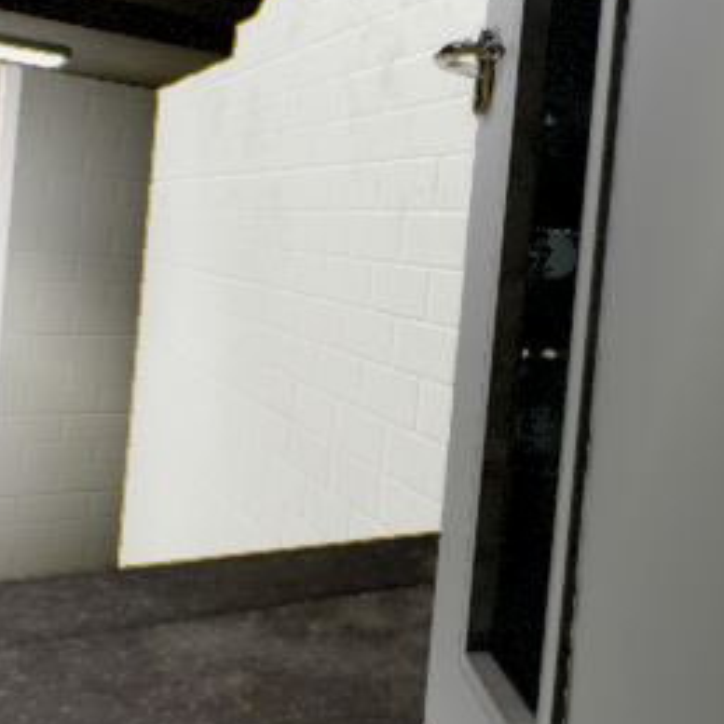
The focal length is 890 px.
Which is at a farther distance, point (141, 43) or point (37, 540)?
point (37, 540)

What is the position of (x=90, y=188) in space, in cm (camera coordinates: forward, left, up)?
(592, 164, 112)

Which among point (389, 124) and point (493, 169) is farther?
point (389, 124)

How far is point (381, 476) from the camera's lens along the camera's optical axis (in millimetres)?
2949

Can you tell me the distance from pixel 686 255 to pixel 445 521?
740 mm

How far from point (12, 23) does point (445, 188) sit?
2790 millimetres

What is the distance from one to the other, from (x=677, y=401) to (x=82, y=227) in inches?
223

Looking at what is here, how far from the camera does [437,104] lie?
2.66 meters

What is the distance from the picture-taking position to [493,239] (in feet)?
3.86

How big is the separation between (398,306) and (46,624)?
1434mm

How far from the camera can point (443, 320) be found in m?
2.61

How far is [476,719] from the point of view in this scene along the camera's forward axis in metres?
1.15

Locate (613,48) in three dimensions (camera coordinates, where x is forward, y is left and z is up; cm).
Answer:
(80, -24, 30)

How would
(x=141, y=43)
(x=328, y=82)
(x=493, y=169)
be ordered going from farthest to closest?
(x=141, y=43), (x=328, y=82), (x=493, y=169)

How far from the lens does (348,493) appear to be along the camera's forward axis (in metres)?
3.18

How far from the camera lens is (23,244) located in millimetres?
5830

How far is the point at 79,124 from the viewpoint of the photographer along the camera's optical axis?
5831mm

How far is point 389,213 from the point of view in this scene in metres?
2.94

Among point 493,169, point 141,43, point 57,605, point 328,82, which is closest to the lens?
point 493,169

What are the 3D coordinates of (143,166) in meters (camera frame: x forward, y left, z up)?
(6.02, 1.35, 1.29)

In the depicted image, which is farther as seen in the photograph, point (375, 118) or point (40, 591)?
point (375, 118)

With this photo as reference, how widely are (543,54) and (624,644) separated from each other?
0.70 metres

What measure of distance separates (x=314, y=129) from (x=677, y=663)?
3130mm
